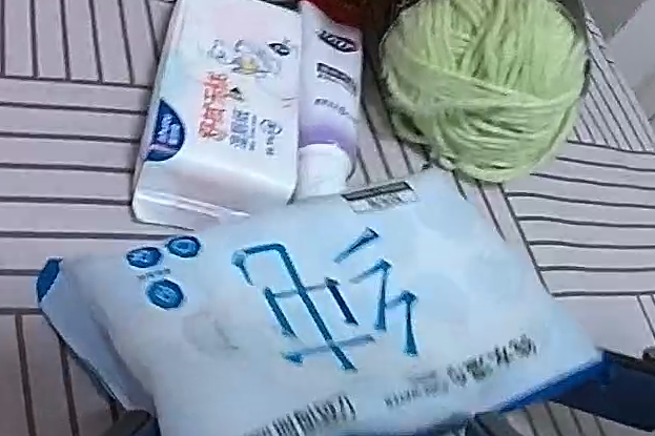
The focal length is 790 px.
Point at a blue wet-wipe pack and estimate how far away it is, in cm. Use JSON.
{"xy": [315, 344], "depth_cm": 17.1}
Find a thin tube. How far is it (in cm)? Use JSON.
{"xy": [331, 91], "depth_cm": 25.4}
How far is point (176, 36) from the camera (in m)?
0.23
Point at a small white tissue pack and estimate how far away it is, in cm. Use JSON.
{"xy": [221, 107], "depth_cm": 22.1}
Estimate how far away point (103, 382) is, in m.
0.18
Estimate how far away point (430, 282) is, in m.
0.19
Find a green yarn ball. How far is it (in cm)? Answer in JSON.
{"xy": [484, 86], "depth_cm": 25.1}
